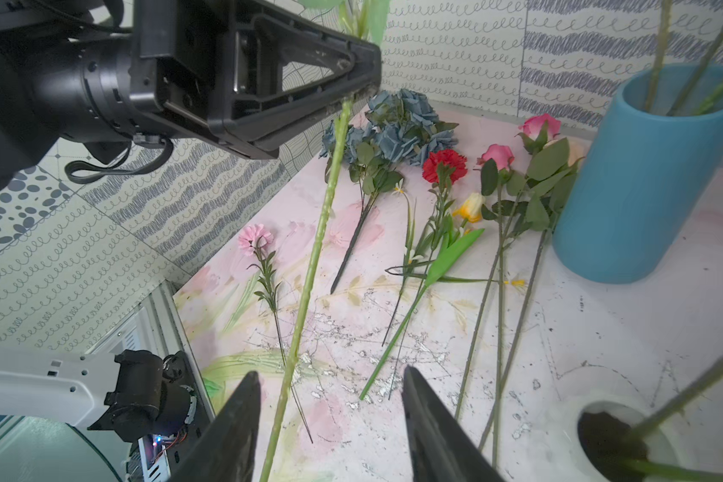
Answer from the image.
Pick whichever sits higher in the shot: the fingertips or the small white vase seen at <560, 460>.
the fingertips
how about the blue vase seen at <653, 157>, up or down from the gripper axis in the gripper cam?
up
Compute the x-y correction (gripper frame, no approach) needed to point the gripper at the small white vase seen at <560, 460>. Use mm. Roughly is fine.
right: 145 millimetres; down: 117 millimetres
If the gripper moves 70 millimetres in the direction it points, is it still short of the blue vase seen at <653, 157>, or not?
yes
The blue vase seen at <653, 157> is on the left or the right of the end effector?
right
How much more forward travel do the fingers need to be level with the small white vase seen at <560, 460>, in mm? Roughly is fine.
37 millimetres
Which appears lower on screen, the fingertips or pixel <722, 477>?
pixel <722, 477>
